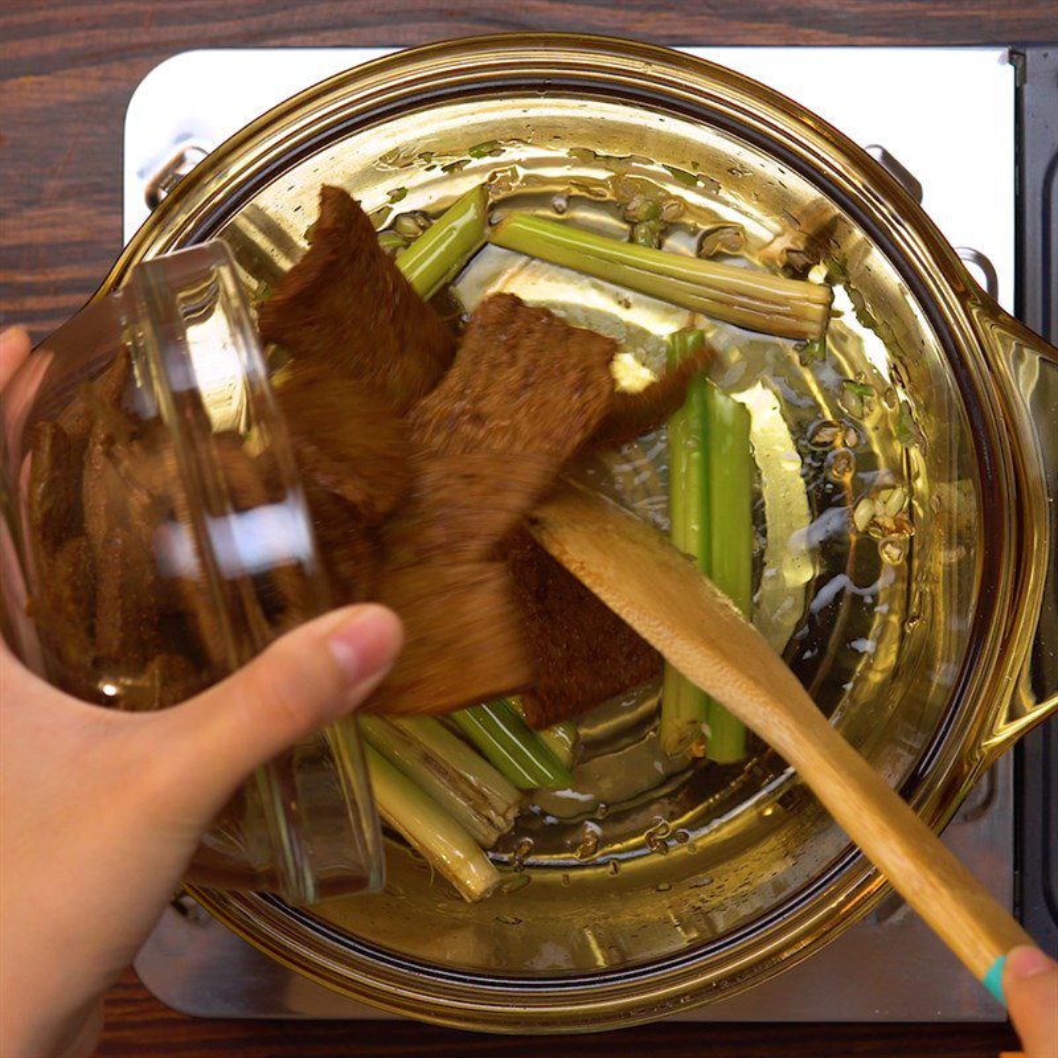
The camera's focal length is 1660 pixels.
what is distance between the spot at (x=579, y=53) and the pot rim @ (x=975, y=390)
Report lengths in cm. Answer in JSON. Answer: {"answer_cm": 12.9}
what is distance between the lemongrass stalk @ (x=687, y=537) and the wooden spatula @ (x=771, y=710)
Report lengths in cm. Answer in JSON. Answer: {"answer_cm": 7.4}
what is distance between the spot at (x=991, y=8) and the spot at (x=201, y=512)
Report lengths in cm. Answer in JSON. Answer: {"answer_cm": 28.2}
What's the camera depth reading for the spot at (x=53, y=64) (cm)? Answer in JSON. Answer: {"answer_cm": 48.5}
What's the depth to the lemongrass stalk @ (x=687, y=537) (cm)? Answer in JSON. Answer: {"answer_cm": 45.6}
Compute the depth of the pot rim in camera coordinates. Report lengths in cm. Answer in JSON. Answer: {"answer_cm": 41.0}
